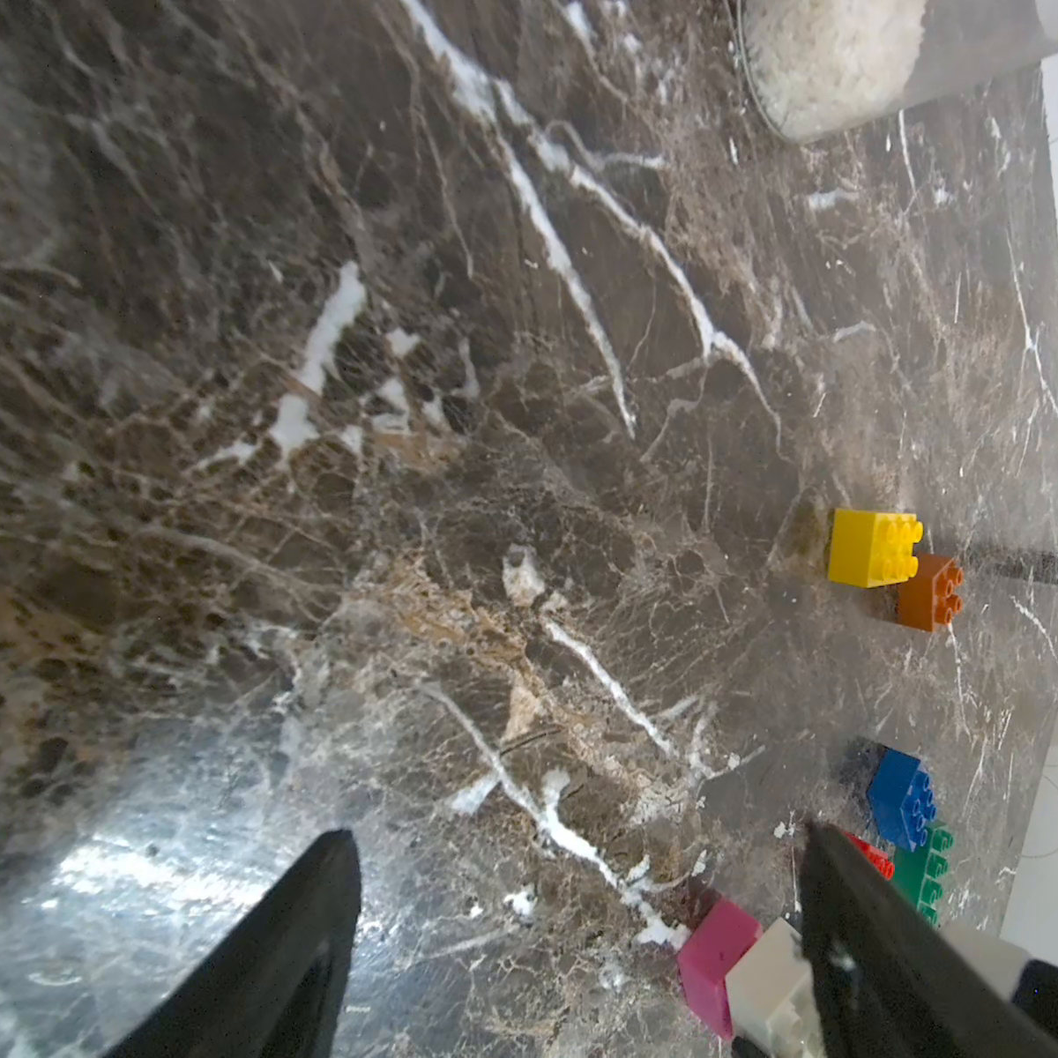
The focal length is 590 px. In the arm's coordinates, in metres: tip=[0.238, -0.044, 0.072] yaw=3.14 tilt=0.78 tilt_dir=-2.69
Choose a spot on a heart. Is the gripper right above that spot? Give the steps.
Heart: at (712, 960)
Where the gripper would land: (399, 722)
Offset right in the image ≈ 0.115 m
Offset up in the image ≈ -0.123 m
Image right, in the arm's axes = (cos(yaw), sin(yaw)) = (cos(3.14), sin(3.14)) = (-1.000, 0.002)
Image up, in the arm's axes = (-sin(yaw), cos(yaw)) = (-0.002, -1.000)
Move = offset right × image right + offset up × image up = 0.115 × (-1.000, 0.002) + (-0.123) × (-0.002, -1.000) = (-0.115, 0.123) m
Goal = tip + move = (0.238, -0.044) + (-0.115, 0.123) = (0.123, 0.079) m
Length of the move = √((-0.115)² + 0.123²) = 0.168 m
Lined up (within 0.02 m)? 0.168 ≥ 0.02, so no
